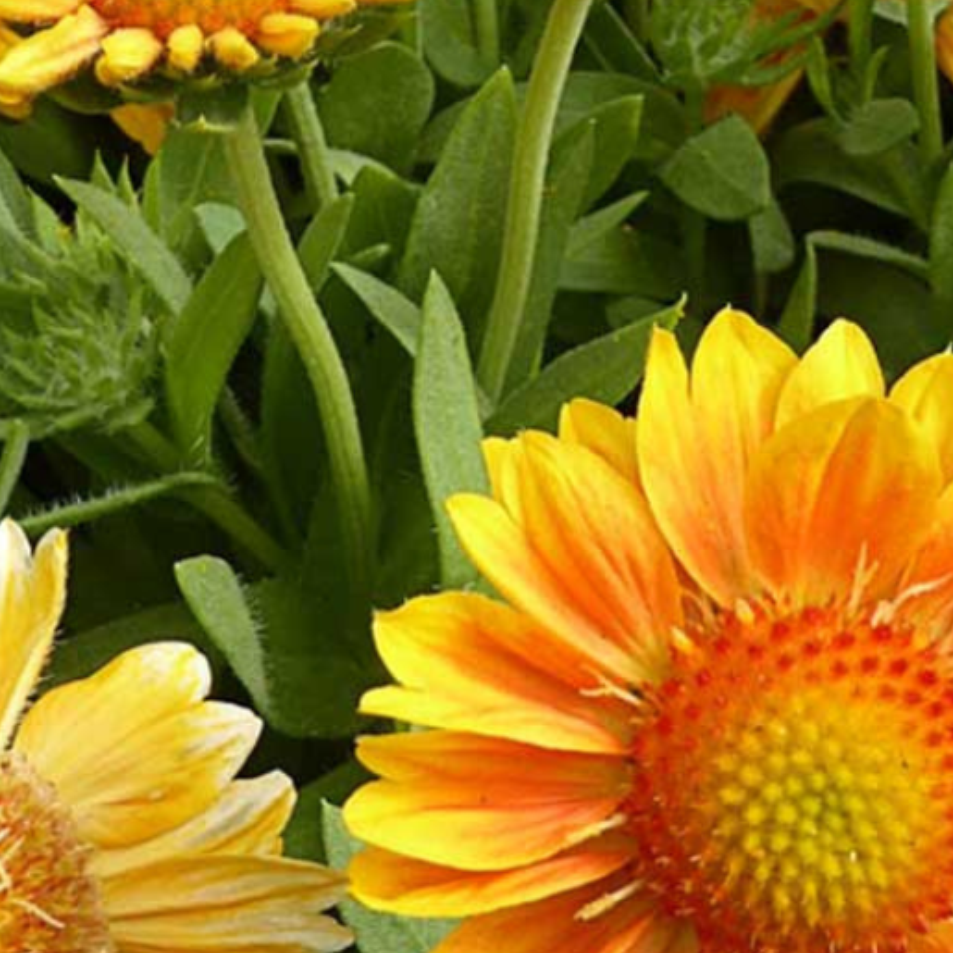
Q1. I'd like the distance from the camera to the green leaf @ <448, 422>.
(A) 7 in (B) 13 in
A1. B

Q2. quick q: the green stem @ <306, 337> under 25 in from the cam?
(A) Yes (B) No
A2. A

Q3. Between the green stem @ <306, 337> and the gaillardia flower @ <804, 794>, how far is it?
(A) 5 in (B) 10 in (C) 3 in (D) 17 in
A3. C

